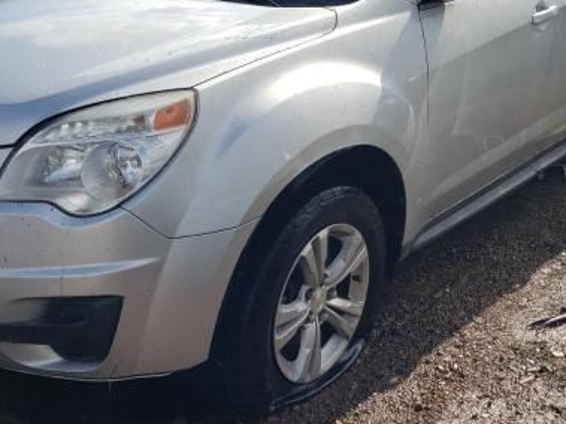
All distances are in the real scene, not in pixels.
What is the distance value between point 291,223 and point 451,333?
118 cm

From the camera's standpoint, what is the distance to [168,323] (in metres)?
2.10

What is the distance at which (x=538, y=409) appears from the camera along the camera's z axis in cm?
280

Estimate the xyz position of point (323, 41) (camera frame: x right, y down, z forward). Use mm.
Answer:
(126, -536, 2487)

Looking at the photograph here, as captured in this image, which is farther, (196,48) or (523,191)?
(523,191)

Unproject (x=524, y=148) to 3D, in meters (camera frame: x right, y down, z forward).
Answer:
(1.13, -0.30, 3.78)

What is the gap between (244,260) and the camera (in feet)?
7.53

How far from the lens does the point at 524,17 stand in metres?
3.43

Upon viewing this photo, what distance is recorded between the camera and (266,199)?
222 centimetres

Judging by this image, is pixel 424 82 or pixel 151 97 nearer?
pixel 151 97

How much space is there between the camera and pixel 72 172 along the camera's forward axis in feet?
6.57

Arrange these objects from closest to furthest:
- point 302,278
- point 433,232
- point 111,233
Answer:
point 111,233 → point 302,278 → point 433,232

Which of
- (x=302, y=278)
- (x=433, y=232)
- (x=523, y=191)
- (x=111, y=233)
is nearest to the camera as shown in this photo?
(x=111, y=233)

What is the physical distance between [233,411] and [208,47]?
1.12 m

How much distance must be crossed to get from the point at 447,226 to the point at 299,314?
1.03m

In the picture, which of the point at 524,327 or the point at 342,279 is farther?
the point at 524,327

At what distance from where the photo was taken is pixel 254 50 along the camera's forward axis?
7.62 feet

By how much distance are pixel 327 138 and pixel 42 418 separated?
3.71 ft

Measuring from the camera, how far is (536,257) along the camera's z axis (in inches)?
156

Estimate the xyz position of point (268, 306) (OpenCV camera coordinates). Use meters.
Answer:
(-0.04, 0.28, 2.35)

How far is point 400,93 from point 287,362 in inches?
38.5

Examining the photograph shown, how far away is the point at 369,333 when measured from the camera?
2.99 m

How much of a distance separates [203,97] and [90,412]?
0.91 m
